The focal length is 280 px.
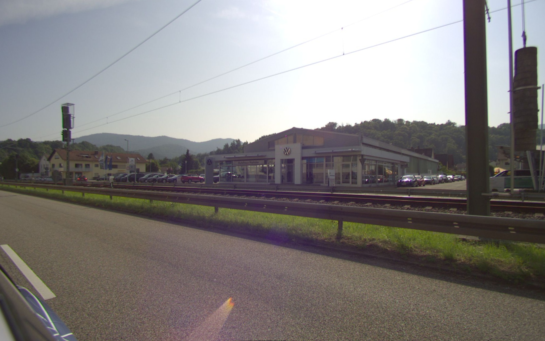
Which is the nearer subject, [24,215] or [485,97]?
[485,97]

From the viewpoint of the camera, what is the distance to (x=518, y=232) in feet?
12.7

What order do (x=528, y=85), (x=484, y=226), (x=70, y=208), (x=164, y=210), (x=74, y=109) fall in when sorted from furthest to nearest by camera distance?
(x=74, y=109), (x=70, y=208), (x=164, y=210), (x=528, y=85), (x=484, y=226)

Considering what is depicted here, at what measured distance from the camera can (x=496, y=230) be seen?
4015 mm

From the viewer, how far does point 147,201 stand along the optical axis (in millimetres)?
11785

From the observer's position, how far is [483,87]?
6.18m

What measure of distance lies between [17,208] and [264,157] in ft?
81.3

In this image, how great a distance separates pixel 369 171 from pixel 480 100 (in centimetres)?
2540

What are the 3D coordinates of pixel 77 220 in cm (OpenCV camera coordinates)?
(-619, 161, 918)

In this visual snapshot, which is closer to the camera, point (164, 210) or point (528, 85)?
point (528, 85)

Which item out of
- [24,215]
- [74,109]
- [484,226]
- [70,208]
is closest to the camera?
[484,226]

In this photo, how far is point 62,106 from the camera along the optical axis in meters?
25.1

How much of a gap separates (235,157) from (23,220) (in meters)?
27.8

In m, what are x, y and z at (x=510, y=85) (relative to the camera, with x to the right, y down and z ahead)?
(5.09, -1.73, 5.96)

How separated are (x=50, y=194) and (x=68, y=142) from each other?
7.51 m

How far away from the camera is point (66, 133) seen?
2533 cm

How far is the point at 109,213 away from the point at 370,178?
86.7 ft

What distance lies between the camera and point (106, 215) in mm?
10260

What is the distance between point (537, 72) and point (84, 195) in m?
19.8

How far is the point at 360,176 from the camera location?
2869 centimetres

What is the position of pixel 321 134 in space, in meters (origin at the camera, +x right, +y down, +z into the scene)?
(5.91, -3.78, 31.47)

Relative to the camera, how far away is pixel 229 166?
4030 centimetres

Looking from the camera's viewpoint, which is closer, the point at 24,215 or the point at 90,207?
the point at 24,215
